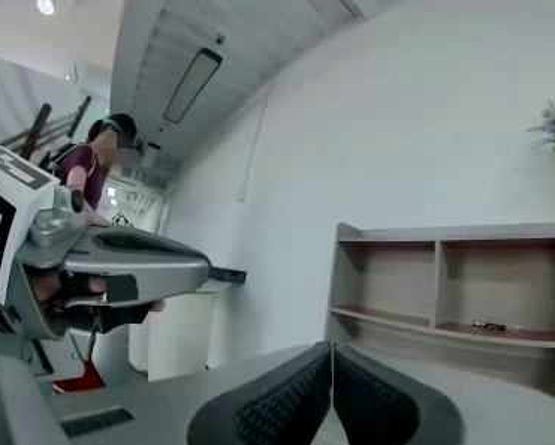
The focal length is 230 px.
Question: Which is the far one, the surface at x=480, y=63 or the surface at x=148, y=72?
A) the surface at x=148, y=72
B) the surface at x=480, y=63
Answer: A

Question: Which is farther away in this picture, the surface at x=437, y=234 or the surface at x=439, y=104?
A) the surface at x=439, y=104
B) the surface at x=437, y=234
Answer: A

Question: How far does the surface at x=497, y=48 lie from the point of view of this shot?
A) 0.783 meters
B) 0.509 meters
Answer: B

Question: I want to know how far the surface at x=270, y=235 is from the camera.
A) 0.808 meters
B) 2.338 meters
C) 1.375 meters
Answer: C

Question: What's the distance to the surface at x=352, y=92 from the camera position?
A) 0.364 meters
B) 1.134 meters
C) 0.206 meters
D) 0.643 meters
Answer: B

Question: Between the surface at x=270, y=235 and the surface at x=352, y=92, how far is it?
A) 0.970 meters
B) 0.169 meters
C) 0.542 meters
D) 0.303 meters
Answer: A

